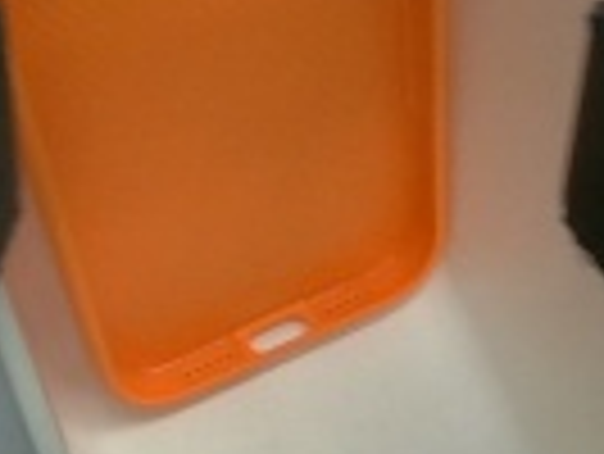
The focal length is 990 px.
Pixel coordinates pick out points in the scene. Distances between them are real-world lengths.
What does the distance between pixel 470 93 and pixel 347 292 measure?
5.0 cm

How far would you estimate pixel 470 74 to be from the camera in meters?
0.178

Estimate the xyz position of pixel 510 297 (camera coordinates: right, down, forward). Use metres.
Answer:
(0.041, 0.014, 0.202)

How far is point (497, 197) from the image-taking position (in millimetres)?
188

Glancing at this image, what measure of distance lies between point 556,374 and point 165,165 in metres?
0.092

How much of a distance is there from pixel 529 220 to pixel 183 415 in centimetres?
7.6

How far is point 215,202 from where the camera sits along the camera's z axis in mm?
176

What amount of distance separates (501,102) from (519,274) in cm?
3.8

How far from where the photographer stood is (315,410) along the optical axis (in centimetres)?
20.3

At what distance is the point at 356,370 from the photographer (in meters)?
0.207

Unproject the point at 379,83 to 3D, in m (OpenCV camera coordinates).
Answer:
(0.013, -0.026, 0.176)

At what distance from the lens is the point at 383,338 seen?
21.0cm

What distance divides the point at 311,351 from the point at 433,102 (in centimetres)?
5.9

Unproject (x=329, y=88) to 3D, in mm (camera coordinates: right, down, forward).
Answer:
(4, -24, 171)

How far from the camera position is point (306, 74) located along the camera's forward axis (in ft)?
0.549

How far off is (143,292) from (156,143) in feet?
0.105

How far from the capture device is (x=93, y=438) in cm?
19.0

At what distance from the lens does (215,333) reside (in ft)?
0.645
